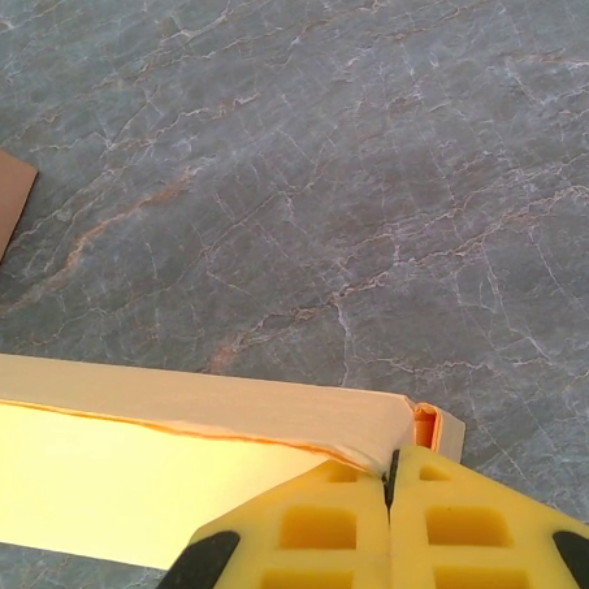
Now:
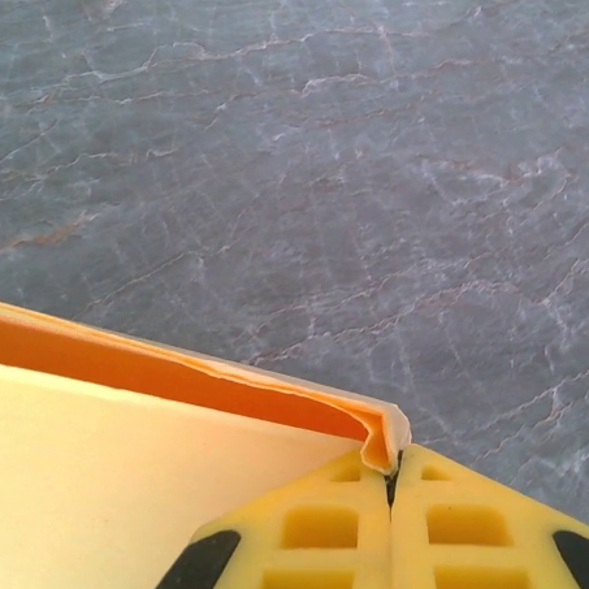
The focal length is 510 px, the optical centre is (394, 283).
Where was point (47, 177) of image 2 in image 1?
[156, 140]
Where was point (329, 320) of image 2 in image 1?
[413, 245]
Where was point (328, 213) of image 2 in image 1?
[406, 135]
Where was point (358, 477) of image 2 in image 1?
on the gripper
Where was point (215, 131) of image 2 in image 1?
[291, 68]
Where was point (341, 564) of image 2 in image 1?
on the gripper
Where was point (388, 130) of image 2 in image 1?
[465, 31]
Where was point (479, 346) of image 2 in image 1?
[575, 260]
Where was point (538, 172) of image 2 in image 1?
out of view
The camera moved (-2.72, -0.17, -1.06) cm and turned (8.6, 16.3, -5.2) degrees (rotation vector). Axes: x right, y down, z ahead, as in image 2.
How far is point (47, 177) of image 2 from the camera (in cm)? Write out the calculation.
In image 1: (156, 140)
Lens distortion: small
With the camera's turn undone = (156, 140) rotated by (-8.6, -16.3, 5.2) degrees = (-26, 169)
Shift in x = -26 - 47 = -73 px
Pixels from centre = -26 - 394 = -420 px
Depth = (focal length * move right - pixels from centre * move ahead) / shift = (510 * (-2.72) - (-420) * (-1.06)) / (-73) = (-1387.2 - 445.2) / (-73) = -1832.4 / (-73) = 25.1 cm
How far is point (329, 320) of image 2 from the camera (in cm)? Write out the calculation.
In image 1: (413, 245)
Lens distortion: small
With the camera's turn undone = (413, 245) rotated by (-8.6, -16.3, 5.2) degrees = (265, 317)
Shift in x = 265 - 329 = -64 px
Pixels from centre = 265 - 394 = -129 px
Depth = (focal length * move right - pixels from centre * move ahead) / shift = (510 * (-2.72) - (-129) * (-1.06)) / (-64) = (-1387.2 - 136.74) / (-64) = -1523.94 / (-64) = 23.8 cm
